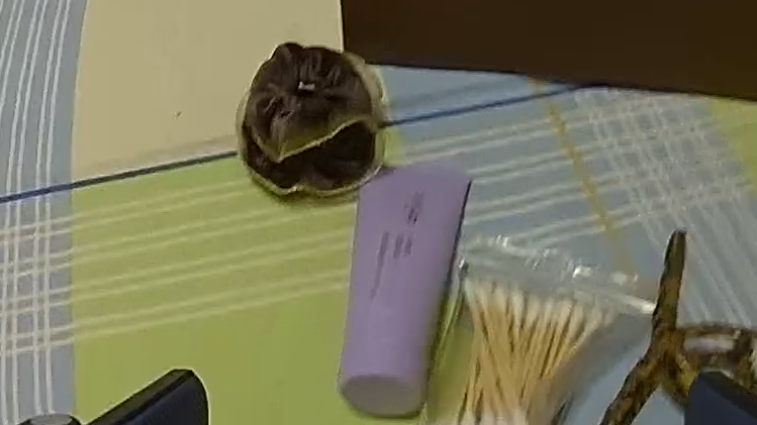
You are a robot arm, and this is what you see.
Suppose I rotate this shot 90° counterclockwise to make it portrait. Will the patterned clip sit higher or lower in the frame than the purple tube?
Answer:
higher
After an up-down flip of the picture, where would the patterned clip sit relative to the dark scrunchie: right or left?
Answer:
right
